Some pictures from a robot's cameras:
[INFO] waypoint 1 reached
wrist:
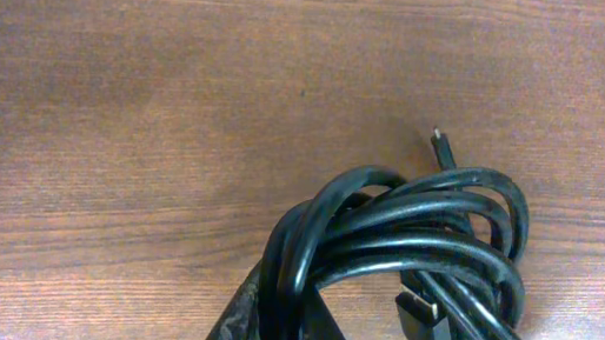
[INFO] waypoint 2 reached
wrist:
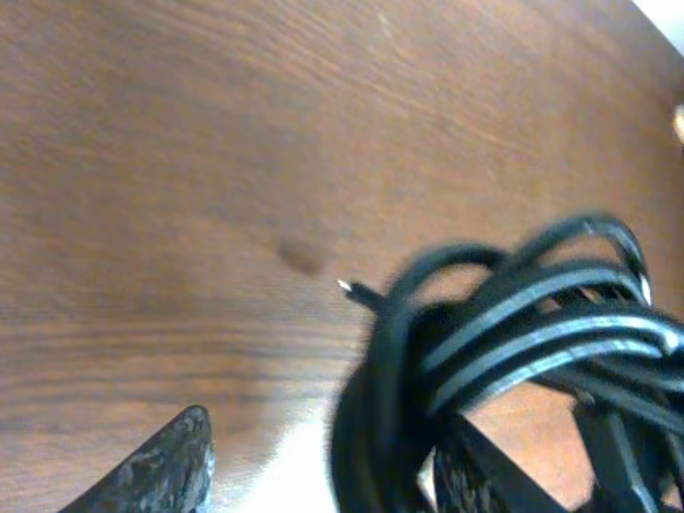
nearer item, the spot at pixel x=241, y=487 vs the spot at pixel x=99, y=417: the spot at pixel x=99, y=417
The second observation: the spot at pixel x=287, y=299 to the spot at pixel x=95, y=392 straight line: 10 centimeters
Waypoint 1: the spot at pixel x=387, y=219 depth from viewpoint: 11 centimeters
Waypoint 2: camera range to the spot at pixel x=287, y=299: 27 centimeters
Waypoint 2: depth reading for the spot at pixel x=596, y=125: 54 centimeters
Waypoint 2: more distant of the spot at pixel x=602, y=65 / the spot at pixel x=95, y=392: the spot at pixel x=602, y=65
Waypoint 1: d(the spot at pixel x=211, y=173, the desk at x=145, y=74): 8 centimeters
